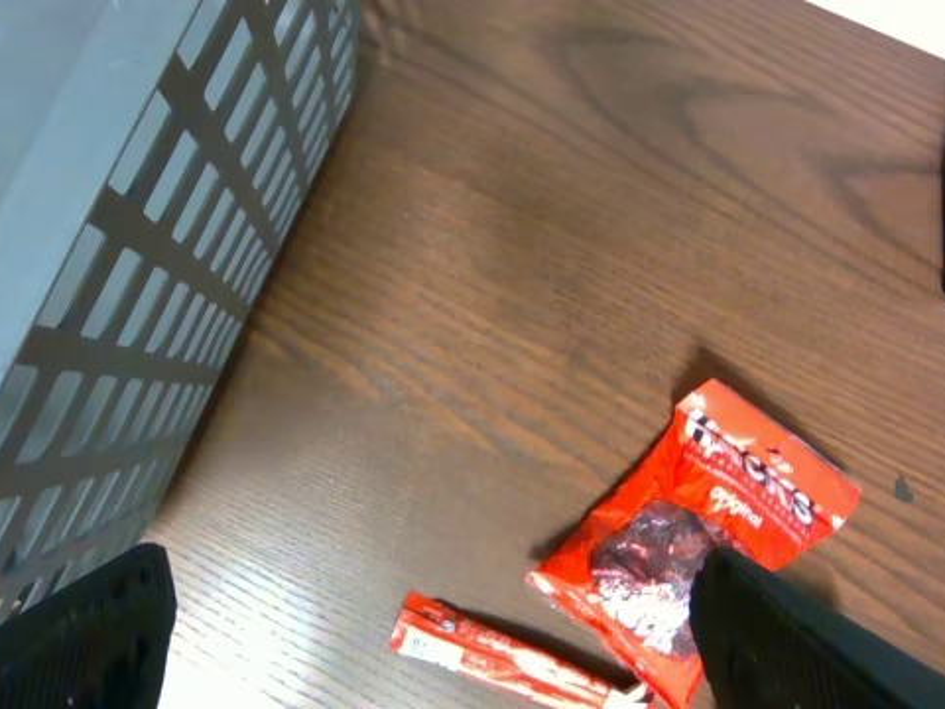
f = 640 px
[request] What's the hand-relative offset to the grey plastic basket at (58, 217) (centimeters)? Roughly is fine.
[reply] left 7 cm / up 4 cm / forward 5 cm
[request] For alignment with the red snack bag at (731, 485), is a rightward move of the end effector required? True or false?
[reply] true
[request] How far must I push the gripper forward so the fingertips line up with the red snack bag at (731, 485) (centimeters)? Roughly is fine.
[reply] 21 cm
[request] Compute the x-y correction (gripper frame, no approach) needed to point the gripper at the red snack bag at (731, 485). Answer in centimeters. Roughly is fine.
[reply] right 17 cm / down 14 cm
